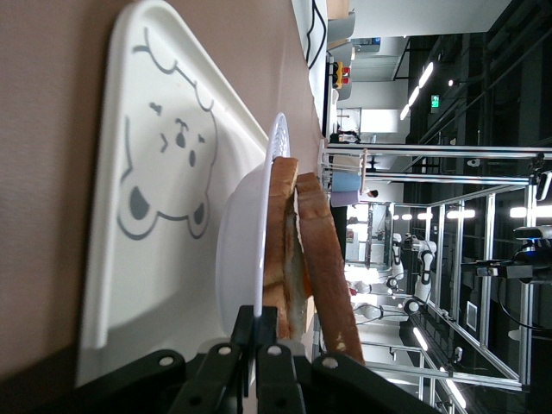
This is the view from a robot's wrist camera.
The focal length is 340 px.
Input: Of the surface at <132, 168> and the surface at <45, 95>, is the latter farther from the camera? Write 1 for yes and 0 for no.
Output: 0
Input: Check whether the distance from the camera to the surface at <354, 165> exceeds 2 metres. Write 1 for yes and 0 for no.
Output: 0
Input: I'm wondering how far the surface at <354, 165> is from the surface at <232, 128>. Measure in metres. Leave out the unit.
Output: 1.05
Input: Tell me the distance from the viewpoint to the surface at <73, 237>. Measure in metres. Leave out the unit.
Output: 0.12
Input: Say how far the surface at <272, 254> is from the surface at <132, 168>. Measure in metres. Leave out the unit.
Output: 0.08
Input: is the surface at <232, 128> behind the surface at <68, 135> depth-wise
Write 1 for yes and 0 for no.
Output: 1
